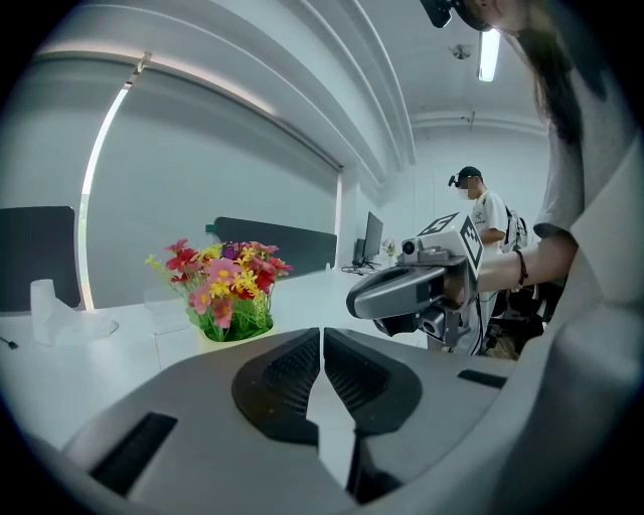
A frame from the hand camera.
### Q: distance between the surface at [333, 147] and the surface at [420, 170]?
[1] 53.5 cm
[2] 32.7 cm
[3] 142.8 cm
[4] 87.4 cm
3

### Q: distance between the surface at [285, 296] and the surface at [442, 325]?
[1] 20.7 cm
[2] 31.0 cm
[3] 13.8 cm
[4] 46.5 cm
4

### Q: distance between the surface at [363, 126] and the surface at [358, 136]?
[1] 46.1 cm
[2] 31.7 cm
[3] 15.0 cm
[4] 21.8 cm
3

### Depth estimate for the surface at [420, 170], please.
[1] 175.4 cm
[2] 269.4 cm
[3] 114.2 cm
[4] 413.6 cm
1

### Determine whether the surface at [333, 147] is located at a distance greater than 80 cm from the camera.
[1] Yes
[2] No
1

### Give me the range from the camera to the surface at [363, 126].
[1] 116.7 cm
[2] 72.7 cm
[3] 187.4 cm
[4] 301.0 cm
1

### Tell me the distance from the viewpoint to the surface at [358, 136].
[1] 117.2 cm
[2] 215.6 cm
1

